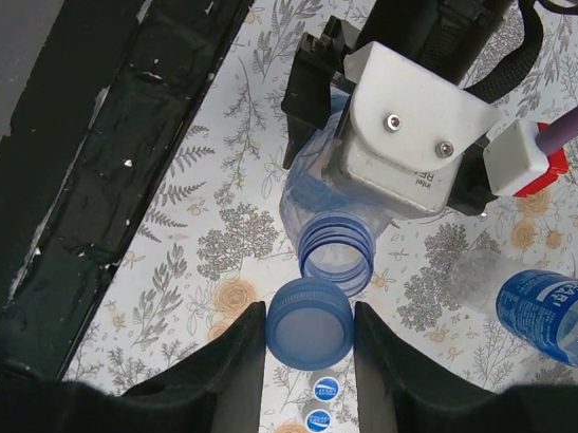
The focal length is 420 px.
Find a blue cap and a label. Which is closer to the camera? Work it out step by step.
Blue cap: pixel (309, 324), depth ≈ 14.0 cm
Label: pixel (534, 300), depth ≈ 30.4 cm
Depths: 14.0 < 30.4
Closer: blue cap
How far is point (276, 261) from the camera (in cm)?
40.3
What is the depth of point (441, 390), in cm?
7.3
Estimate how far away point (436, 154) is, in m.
0.137
